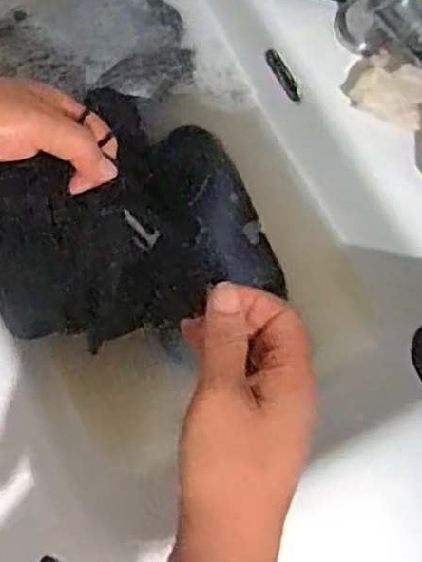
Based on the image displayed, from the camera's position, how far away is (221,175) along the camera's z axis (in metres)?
0.645

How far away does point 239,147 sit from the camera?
2.188 ft

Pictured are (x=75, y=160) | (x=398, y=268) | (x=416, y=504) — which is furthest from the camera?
(x=398, y=268)

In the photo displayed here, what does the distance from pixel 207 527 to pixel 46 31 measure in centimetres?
49.1

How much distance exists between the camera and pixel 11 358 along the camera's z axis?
0.512 m

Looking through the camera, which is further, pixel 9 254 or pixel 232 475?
pixel 9 254

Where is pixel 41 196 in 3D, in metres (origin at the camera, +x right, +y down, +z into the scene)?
(-0.140, -0.070, 0.584)

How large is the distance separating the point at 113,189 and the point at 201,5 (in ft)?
0.664

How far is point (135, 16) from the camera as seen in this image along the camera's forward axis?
65.9 centimetres

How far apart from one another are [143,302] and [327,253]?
0.165m

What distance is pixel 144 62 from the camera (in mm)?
656

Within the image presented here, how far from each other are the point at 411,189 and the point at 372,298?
95 mm

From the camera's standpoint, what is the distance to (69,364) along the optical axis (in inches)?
22.96

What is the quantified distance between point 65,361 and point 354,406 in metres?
0.230

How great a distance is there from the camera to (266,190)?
2.171ft

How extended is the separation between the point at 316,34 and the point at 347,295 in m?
0.228

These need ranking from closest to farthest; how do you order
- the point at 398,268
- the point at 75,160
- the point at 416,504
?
the point at 75,160 → the point at 416,504 → the point at 398,268

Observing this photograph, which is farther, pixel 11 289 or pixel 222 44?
pixel 222 44

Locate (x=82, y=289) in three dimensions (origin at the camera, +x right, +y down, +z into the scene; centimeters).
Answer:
(-10.6, 0.6, 59.4)

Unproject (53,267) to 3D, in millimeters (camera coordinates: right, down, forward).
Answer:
(-129, -11, 587)

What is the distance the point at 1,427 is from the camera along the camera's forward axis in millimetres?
493

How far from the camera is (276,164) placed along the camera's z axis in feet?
2.164
